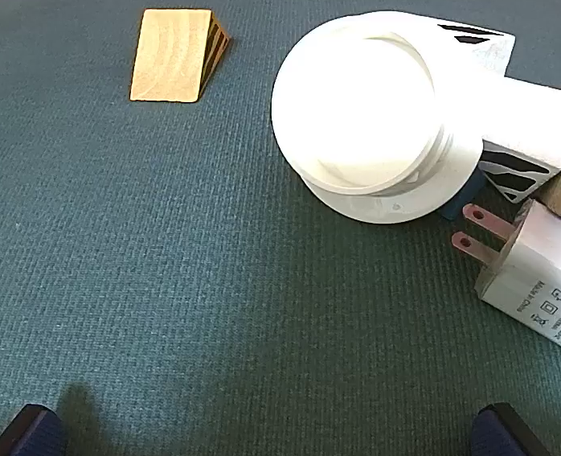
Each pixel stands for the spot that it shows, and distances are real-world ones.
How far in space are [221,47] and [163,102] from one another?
44 mm

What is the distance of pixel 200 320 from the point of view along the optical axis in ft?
0.423

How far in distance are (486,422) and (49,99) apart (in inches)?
8.24

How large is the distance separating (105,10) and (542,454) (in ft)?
0.981

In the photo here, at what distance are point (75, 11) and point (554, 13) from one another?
0.315 metres

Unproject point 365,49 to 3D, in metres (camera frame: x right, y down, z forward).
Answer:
(0.024, -0.050, 0.131)

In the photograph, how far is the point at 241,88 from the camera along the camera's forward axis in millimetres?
201

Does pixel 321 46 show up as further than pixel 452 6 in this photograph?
No

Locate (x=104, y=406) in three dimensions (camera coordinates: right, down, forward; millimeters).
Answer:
(-44, 44, 112)

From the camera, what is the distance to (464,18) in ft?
0.853

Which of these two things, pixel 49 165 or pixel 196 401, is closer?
pixel 196 401

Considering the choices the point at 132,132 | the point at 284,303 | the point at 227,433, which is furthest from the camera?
the point at 132,132

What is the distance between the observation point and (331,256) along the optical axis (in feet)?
0.470

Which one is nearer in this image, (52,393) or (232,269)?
(52,393)

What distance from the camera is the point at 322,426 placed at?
0.361 ft

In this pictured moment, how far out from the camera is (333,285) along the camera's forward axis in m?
0.137

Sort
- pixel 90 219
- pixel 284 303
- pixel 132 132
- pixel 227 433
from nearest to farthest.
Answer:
pixel 227 433, pixel 284 303, pixel 90 219, pixel 132 132

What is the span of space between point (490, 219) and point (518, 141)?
0.025m

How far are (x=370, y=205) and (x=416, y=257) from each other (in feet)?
0.073

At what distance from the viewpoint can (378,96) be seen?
128 mm

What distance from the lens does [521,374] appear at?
0.387ft

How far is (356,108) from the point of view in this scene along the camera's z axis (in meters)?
0.130

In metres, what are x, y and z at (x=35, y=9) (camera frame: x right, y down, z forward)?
(-0.161, -0.149, 0.278)
